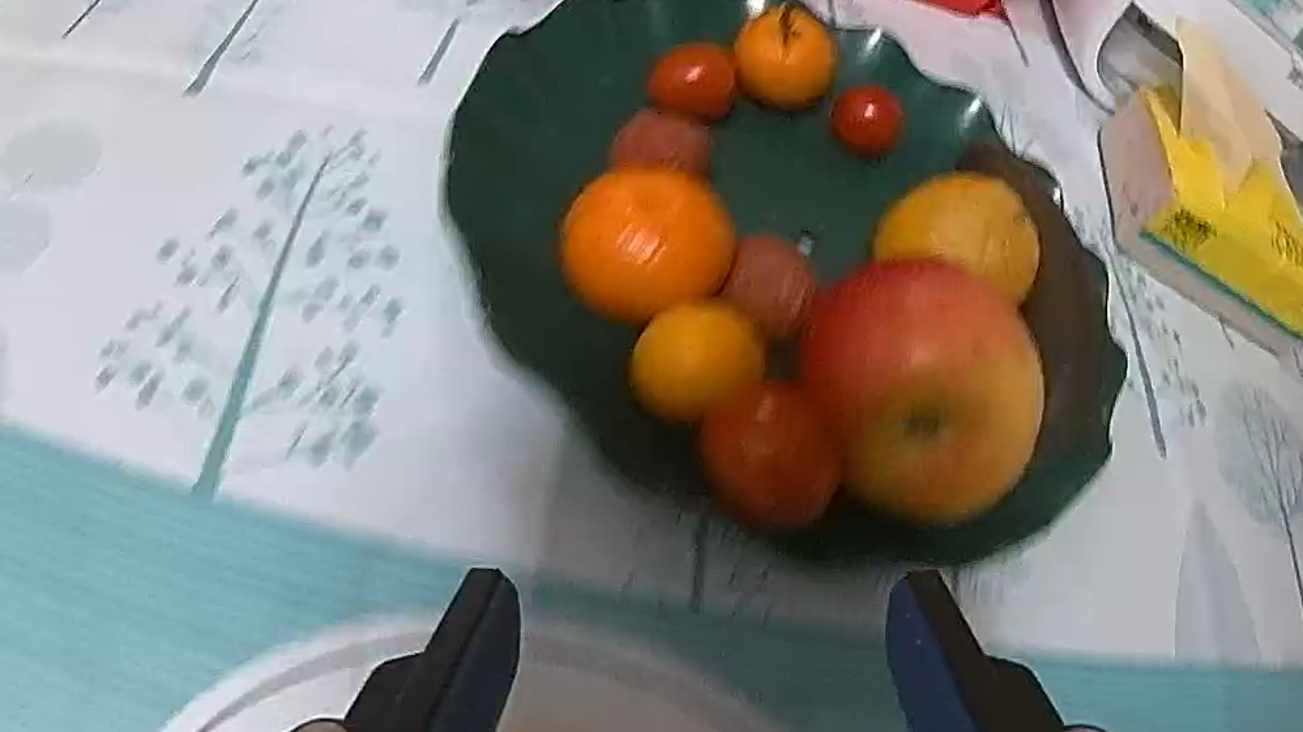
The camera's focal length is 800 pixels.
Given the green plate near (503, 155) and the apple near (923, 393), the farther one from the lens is the green plate.
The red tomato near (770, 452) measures 1.2 inches across.
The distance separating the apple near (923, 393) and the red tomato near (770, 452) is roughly 1.6 inches.
